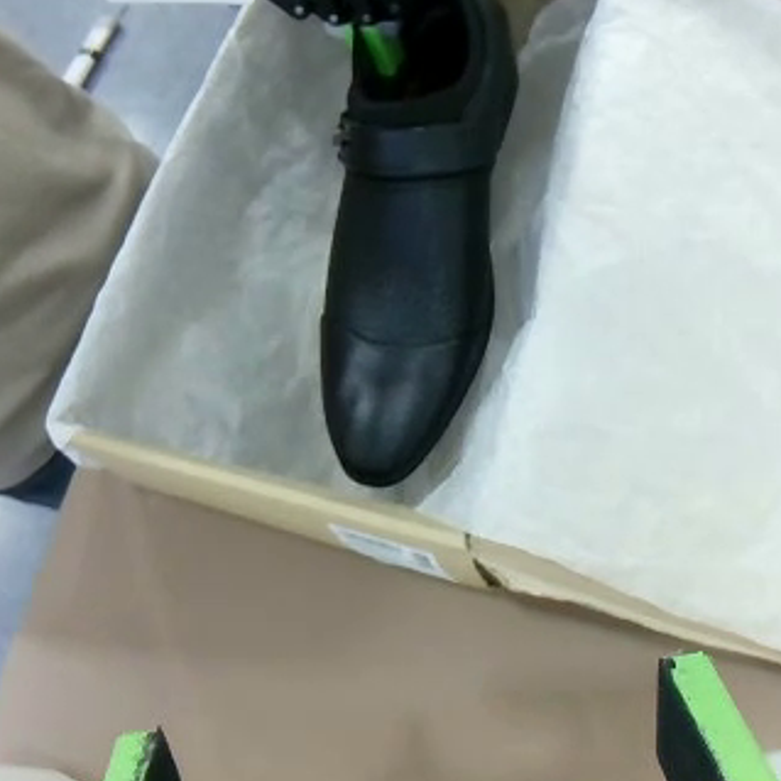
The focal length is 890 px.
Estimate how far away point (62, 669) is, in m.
0.512
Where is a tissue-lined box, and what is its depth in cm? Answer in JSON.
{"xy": [385, 532], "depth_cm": 35.5}
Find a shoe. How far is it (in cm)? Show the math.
Location: (407, 304)
Opposite edges: (339, 220), (487, 235)
Size in pixels = sqrt((487 - 339)**2 + (235 - 220)**2) = 149 px
Actual size ~ 7.1 cm
Distance from the camera = focal length * actual size / size in pixels = 890 * 7.1 / 149 = 42.4 cm
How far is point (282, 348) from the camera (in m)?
0.533
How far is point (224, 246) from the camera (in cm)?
51.8
